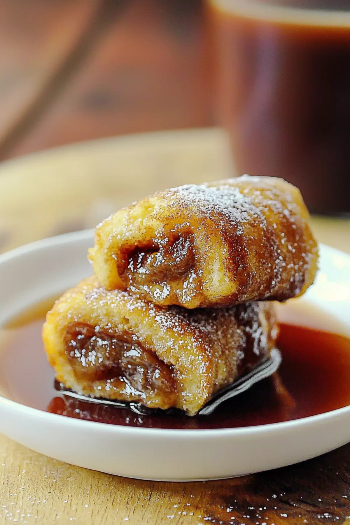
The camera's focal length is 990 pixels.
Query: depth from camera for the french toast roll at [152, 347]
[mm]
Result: 313 millimeters
